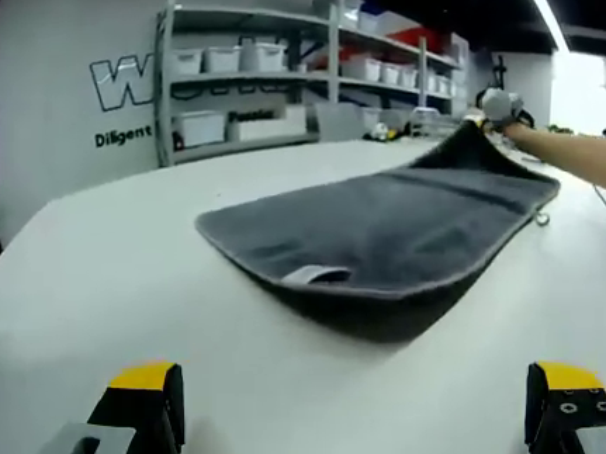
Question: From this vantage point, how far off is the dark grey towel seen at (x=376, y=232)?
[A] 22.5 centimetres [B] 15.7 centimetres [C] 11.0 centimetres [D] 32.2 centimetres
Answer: [D]

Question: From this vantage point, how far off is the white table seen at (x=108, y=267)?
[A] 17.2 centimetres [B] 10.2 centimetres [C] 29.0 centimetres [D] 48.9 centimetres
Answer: [C]

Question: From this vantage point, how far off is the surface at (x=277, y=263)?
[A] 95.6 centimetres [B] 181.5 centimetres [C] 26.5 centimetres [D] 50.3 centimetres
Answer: [C]

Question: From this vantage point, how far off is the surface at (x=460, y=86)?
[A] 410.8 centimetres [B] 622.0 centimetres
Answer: [A]

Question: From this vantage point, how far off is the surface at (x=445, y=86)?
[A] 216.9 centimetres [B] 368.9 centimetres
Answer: [B]

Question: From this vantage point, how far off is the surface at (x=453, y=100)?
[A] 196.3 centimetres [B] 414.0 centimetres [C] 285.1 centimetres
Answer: [B]

